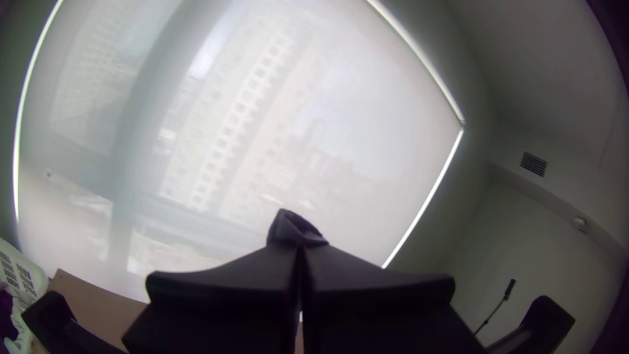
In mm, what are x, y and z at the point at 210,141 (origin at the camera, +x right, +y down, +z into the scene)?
(-269, -123, 647)

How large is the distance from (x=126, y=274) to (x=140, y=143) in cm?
56.2

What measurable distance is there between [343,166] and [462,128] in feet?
2.82

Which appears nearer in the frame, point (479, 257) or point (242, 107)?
point (242, 107)

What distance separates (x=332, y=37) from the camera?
64.6 cm

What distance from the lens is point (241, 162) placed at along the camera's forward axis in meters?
0.71

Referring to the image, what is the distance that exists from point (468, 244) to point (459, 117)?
1178 millimetres

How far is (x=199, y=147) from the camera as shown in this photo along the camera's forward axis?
64.2 cm

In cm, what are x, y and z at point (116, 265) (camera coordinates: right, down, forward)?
(-73.6, 33.8, 64.3)

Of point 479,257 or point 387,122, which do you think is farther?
point 479,257

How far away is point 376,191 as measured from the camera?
96.5 cm

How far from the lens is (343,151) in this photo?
823 millimetres

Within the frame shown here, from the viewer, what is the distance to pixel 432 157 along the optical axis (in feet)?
3.36

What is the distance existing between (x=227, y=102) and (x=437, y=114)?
0.96 metres

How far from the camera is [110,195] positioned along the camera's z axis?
56.4 cm

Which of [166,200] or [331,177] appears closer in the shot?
[166,200]

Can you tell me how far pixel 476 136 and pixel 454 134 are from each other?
0.922 feet

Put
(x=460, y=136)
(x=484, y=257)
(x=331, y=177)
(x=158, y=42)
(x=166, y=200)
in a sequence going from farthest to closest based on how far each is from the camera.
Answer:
1. (x=484, y=257)
2. (x=460, y=136)
3. (x=331, y=177)
4. (x=166, y=200)
5. (x=158, y=42)

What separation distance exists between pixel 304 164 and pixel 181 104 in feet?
1.49

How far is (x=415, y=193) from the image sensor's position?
1075 mm

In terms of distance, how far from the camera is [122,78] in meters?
0.46

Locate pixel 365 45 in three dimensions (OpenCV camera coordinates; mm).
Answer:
(246, -497, 694)

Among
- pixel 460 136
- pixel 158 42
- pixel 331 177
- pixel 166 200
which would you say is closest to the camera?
pixel 158 42
